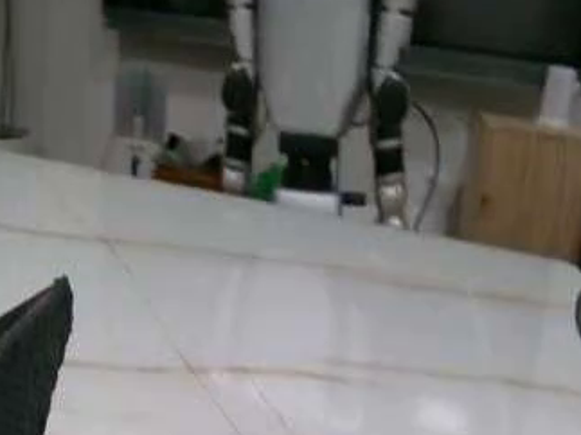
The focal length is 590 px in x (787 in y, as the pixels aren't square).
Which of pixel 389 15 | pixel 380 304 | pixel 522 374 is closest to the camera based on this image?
pixel 522 374

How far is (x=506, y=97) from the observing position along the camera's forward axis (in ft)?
7.912

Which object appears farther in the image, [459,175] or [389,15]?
[459,175]

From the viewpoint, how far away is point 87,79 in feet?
9.223

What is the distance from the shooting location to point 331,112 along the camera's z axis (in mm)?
1043

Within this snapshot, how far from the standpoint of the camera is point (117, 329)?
1.814 ft

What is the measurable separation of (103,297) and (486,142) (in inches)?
72.74

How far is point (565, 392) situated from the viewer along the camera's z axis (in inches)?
21.85

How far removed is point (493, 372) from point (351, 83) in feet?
1.853

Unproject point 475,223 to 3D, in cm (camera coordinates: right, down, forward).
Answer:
(70.6, 2.2, 224.3)

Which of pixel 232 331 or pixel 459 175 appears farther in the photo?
pixel 459 175

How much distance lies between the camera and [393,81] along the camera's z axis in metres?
1.062

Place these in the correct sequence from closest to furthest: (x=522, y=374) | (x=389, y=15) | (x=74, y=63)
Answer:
1. (x=522, y=374)
2. (x=389, y=15)
3. (x=74, y=63)

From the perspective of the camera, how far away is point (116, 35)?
2.740 m

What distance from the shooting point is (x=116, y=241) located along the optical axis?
76.0cm

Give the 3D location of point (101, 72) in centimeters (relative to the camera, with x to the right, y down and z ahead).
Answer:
(-90.4, -51.7, 278.8)

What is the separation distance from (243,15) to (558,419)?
801 mm

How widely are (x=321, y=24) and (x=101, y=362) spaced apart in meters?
0.663

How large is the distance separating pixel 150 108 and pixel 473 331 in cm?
175.6

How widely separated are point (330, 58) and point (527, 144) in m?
1.383

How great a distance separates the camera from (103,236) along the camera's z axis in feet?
2.532

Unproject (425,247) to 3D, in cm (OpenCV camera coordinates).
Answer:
(20.7, 3.6, 89.7)
